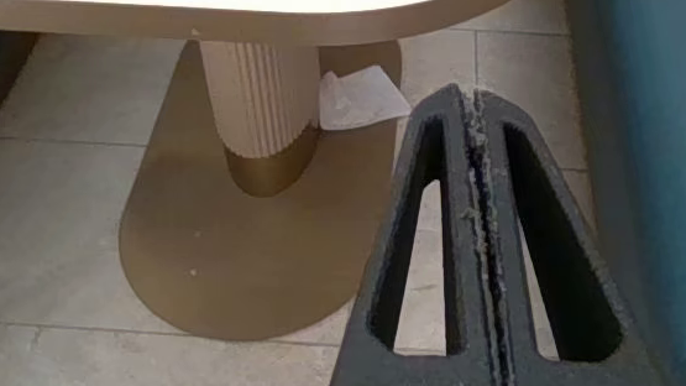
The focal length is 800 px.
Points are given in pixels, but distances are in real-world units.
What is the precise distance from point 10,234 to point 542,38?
968 mm

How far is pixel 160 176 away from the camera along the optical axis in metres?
1.26

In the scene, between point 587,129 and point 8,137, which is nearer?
point 587,129

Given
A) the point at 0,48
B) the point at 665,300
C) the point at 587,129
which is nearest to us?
the point at 665,300

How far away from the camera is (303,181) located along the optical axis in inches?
48.92

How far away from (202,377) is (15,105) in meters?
0.61

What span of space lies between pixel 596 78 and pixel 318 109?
0.45 meters

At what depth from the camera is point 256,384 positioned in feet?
3.44

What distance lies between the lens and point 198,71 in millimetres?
1407

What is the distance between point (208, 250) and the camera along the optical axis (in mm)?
1173

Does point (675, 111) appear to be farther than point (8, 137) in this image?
No

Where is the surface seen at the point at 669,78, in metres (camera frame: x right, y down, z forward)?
(0.318, -0.111, 0.744)

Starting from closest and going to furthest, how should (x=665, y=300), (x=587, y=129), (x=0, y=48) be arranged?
(x=665, y=300)
(x=587, y=129)
(x=0, y=48)

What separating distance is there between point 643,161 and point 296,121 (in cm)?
56.5

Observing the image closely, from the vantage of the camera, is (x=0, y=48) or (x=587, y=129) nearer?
(x=587, y=129)

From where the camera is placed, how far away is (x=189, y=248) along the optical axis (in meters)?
1.18

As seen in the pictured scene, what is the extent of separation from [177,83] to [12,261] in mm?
411

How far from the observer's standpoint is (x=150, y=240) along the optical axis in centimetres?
118.5

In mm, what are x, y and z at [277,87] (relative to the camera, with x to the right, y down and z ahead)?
(-87, -143, 1070)

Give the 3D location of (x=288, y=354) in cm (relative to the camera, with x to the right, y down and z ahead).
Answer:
(-7.1, 21.5, 107.7)

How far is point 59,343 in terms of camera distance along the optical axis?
1.08 m

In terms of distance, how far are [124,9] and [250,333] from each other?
0.78 metres

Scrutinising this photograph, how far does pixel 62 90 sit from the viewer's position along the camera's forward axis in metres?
1.38
